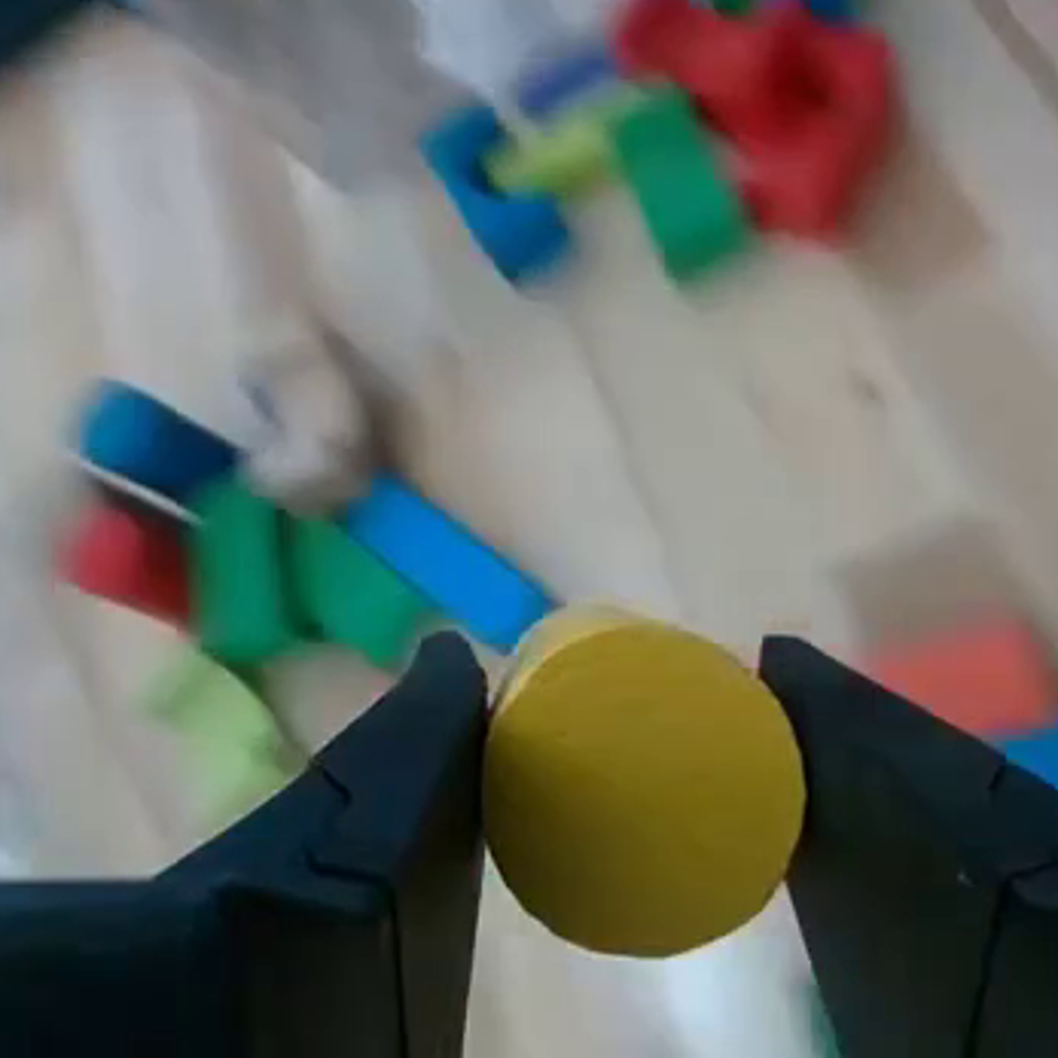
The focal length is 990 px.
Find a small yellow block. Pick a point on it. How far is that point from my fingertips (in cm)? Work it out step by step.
Where the fingertips would meet: at (619, 693), depth: about 11.0 cm
Small yellow block: at (644, 763), depth: about 8.5 cm
Ahead = object depth - fingertip depth = 8.5 - 11.0 = -2.5 cm
Right of the fingertips: about 0.0 cm
Down from the fingertips: about 0.2 cm
Straight-line distance = sqrt(ahead^2 + right^2 + down^2) = sqrt((-2.5)^2 + 0.0^2 + 0.2^2) = 2.5 cm
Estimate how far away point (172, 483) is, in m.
0.350
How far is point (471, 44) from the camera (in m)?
0.417
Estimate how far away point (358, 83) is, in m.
0.436
